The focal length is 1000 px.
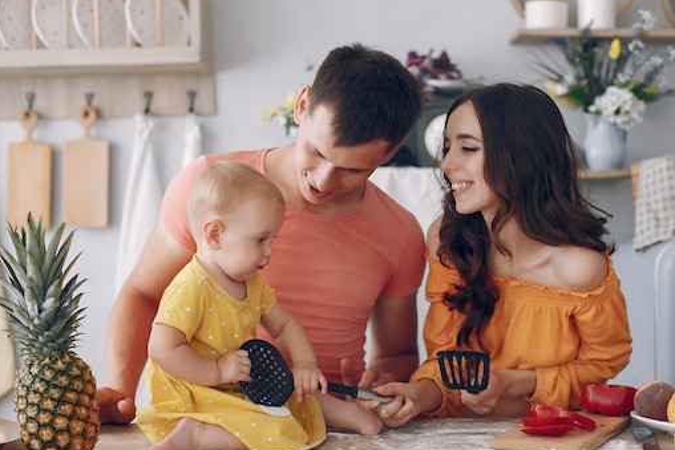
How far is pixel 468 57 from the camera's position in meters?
3.70

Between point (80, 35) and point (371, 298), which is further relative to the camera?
point (80, 35)

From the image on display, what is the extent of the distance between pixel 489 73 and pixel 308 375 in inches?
93.9

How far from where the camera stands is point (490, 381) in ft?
5.63

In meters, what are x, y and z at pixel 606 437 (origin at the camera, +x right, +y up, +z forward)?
(0.40, -0.31, 1.46)

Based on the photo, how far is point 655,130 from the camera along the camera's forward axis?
370 cm

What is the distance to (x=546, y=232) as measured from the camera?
1.94 metres

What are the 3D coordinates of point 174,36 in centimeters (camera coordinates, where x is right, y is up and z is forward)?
(-57, 66, 357)

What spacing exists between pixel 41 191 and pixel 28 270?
2.42m

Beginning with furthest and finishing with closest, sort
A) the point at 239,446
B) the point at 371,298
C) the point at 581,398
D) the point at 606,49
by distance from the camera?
the point at 606,49
the point at 371,298
the point at 581,398
the point at 239,446

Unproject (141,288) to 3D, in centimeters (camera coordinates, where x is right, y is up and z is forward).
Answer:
(-38, -13, 198)

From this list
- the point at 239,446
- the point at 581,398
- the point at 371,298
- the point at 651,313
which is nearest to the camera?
the point at 239,446

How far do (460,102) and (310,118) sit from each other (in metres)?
0.36

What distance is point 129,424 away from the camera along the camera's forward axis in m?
1.69

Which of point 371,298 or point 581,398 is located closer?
point 581,398

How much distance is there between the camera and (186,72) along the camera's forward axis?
145 inches

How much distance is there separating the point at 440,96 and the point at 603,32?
2.04ft

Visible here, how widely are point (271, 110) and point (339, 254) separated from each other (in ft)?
5.20

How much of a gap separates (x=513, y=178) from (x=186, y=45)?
190cm

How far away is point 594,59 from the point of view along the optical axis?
3569mm

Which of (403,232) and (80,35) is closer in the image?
(403,232)

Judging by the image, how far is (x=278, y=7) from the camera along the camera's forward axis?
3.73 metres

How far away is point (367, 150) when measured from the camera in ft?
5.80
